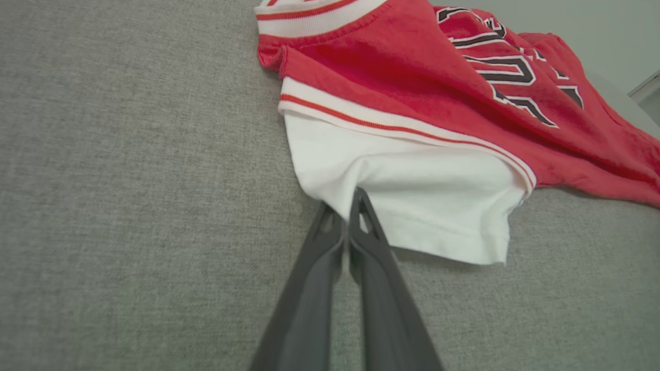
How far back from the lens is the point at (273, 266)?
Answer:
0.118 metres
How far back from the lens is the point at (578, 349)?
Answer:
0.150 metres
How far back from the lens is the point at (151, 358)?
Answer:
0.094 metres
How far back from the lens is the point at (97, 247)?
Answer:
0.102 metres
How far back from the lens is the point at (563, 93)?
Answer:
0.202 metres
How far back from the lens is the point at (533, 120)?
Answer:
0.193 metres
